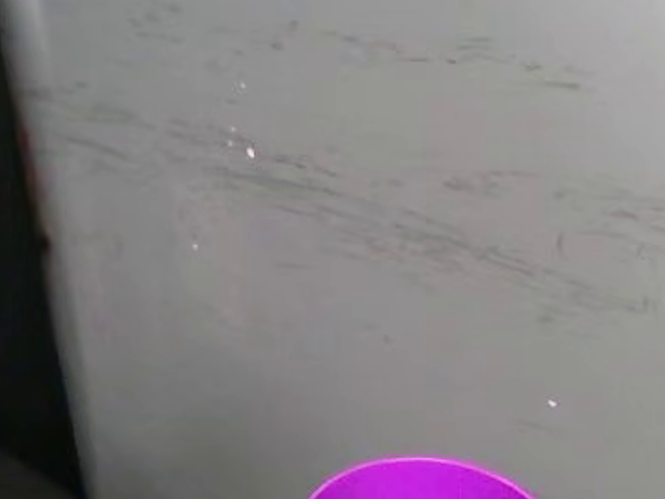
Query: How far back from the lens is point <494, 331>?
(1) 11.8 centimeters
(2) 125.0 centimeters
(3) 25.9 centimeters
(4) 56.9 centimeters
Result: 4
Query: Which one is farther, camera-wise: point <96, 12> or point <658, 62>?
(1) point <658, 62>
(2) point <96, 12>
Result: 2
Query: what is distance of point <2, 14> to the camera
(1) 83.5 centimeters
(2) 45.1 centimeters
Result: 1
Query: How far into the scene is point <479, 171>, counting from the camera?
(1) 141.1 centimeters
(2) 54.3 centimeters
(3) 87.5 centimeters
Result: 2
